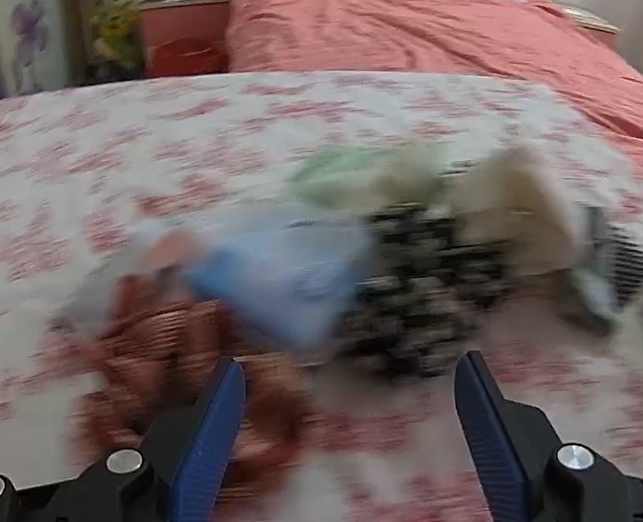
Is the gap between the camera and the point at <394, 259> smaller than 0.3 m? Answer yes or no. yes
Please report the distance between the lens and the point at <416, 118>. (Unit: metres) 0.390 m
What's the as-the-crow-flies distance from the point at <147, 40> to the point at <416, 118>, in metres? 1.885 m
Need depth of the point at <101, 271> from the camera. (Unit: metres) 0.211 m
Depth-wise, how much farther is the point at <147, 40> than the point at <75, 445>, in metres? 1.688 m
Work out which of the point at <312, 81> and the point at <137, 27> is closer to the camera. the point at <312, 81>
distance from the point at <312, 81> to the point at <101, 271>, in metres? 0.302 m
